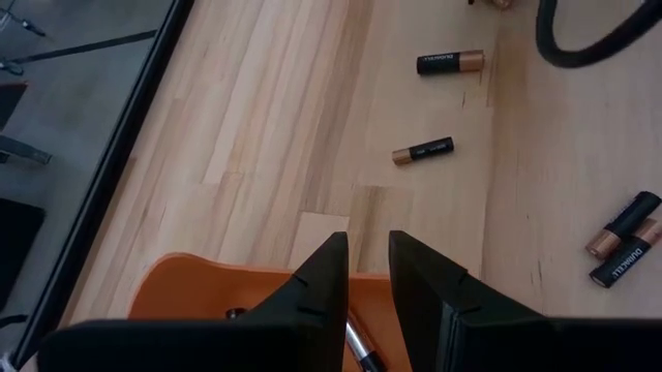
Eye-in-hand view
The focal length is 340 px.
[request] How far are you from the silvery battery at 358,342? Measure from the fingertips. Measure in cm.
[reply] About 11.7 cm.
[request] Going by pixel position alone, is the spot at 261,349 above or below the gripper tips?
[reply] Below.
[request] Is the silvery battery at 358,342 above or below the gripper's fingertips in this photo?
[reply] Below.
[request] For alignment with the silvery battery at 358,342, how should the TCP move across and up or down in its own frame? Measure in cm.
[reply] Right 0.5 cm, down 10.0 cm.
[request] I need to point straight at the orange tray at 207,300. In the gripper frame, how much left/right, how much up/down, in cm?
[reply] Left 9.9 cm, down 9.7 cm.
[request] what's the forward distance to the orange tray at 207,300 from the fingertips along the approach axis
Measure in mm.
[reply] About 96 mm.
